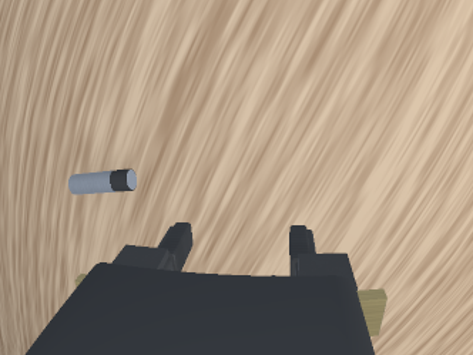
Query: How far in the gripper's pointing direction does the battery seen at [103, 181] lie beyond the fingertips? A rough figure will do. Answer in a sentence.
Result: The forward offset of the battery seen at [103, 181] from the gripper's fingertips along the gripper's axis is 5cm.
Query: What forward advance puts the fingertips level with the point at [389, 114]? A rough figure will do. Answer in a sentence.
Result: Measured along the approach axis, the fingertips are short of the point at [389, 114] by 5cm.
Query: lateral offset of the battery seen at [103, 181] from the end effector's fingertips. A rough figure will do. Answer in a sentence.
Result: The TCP must translate sideways to align with the battery seen at [103, 181], by 10cm to the left.
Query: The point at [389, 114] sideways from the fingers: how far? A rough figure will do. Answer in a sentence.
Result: Laterally, the point at [389, 114] lies away from the gripper tips by 8cm to the right.
